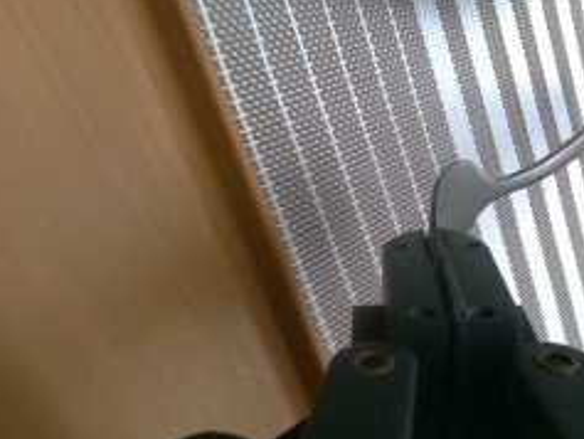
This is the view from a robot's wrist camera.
- Depth to the point at (x=464, y=378), please.
1: 0.23 m
2: 0.13 m
3: 0.08 m
4: 0.39 m
- 3
- For the point at (x=121, y=240) and the point at (x=304, y=65), which is farther from the camera?
1: the point at (x=304, y=65)
2: the point at (x=121, y=240)
- 1
- Farther one, the point at (x=356, y=25) or the point at (x=13, y=284)?
1: the point at (x=13, y=284)
2: the point at (x=356, y=25)
- 2
- Depth of the point at (x=353, y=220) from the viewer?
1: 0.08 m
2: 0.04 m
3: 0.16 m
4: 0.33 m
- 3
- What's the camera's distance to the point at (x=99, y=395)?
1: 0.12 m
2: 0.08 m
- 1
